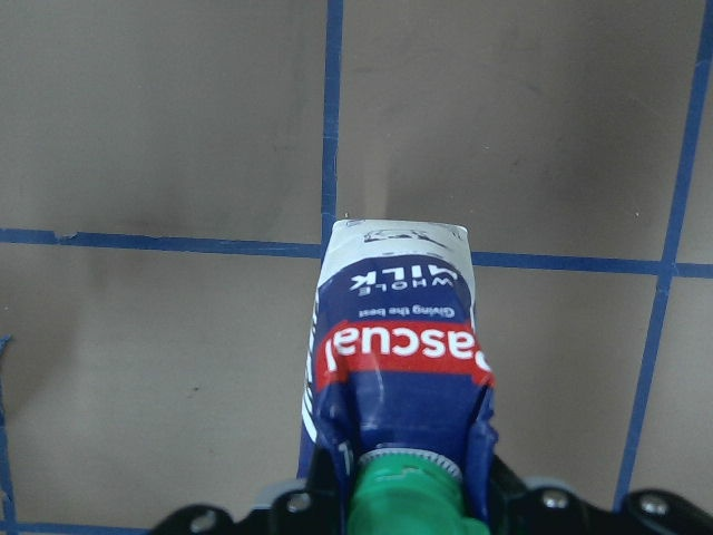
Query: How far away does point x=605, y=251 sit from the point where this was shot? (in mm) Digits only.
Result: 360
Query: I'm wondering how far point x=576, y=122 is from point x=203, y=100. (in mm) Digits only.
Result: 245
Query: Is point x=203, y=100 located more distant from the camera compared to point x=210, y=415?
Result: No
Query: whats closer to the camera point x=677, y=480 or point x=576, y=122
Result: point x=576, y=122
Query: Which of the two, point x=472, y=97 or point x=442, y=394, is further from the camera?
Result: point x=472, y=97
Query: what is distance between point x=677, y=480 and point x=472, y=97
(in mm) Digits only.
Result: 334
